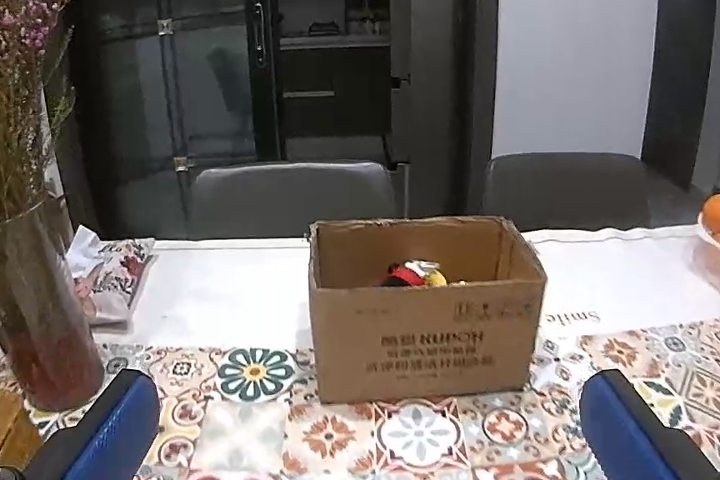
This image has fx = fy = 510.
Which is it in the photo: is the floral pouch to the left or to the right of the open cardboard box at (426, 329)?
Left

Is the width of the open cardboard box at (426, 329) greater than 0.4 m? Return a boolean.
False

